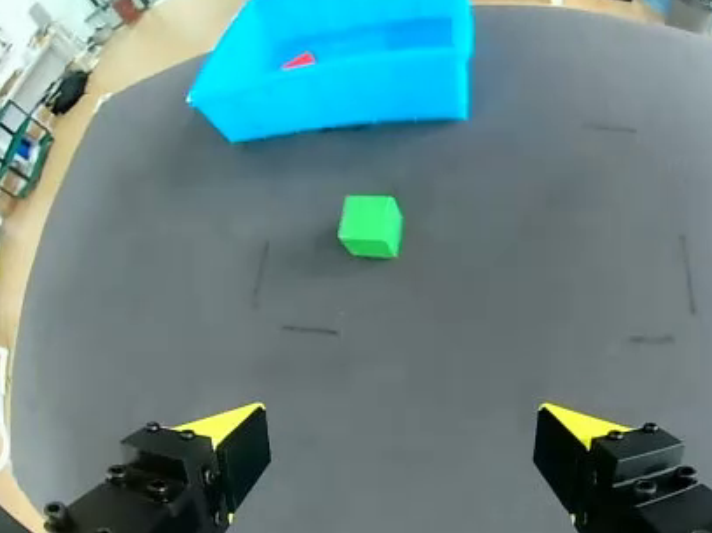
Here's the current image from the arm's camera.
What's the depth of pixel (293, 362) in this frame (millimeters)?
240 mm
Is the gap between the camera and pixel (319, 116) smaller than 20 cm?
No
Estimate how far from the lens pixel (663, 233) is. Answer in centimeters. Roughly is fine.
18 cm
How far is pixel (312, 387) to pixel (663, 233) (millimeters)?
259 mm
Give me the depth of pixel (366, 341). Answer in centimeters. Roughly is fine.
23 cm
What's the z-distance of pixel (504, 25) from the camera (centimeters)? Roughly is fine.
29 cm
